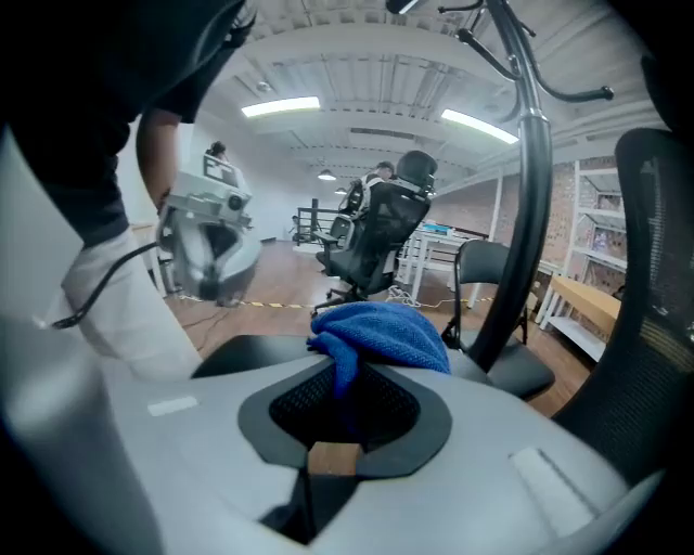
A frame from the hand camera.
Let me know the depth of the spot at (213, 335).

31.0 in

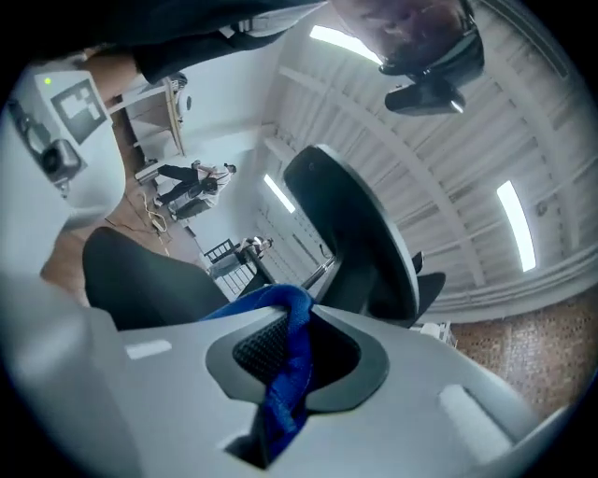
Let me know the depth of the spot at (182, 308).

10.1 in

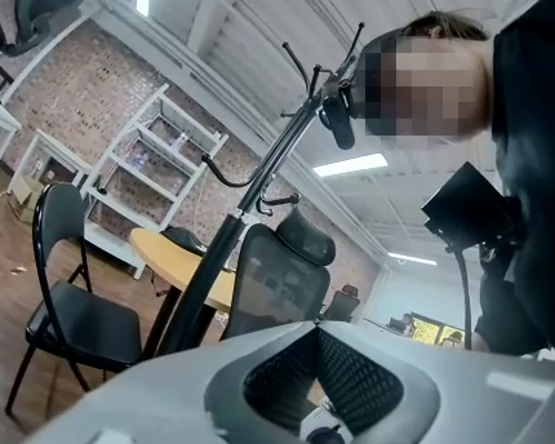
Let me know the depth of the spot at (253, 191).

16.9 in

